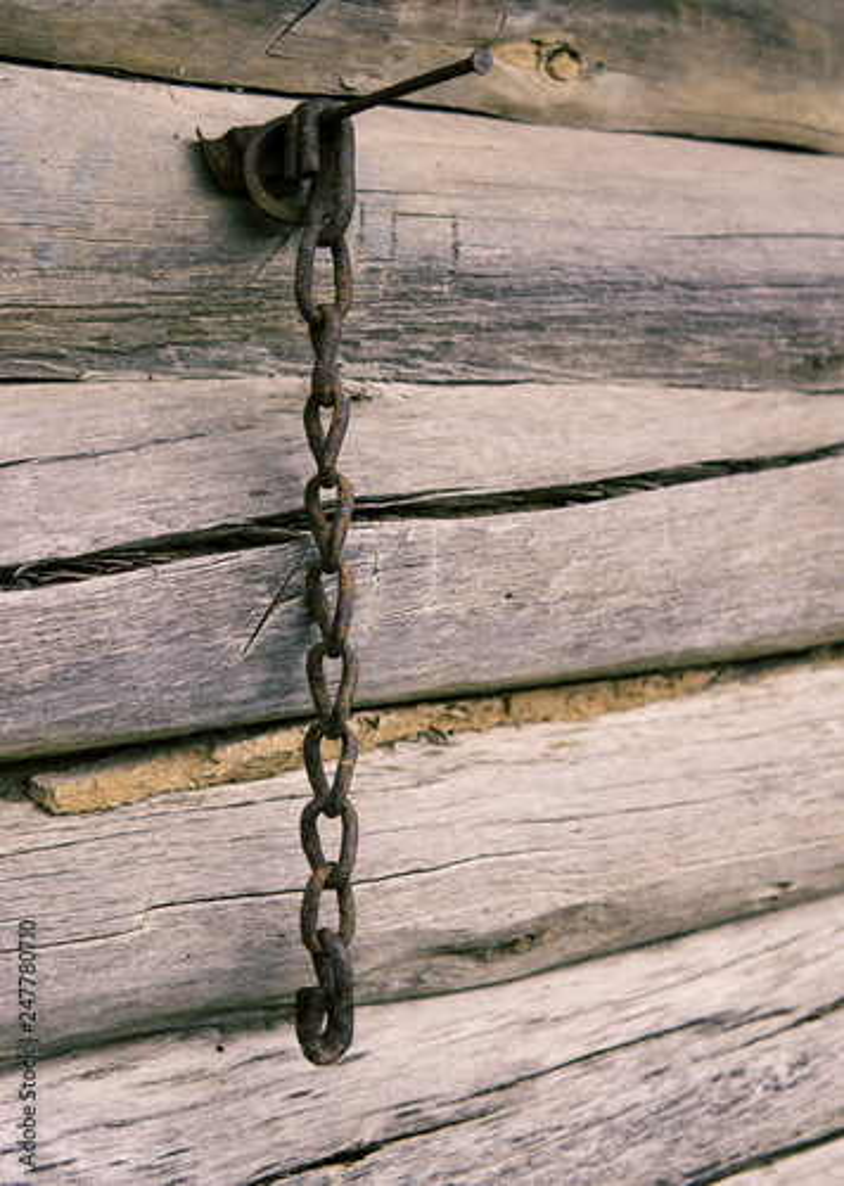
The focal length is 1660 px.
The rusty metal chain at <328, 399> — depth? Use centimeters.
approximately 84.5cm
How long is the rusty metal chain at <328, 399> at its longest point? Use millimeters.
approximately 490mm
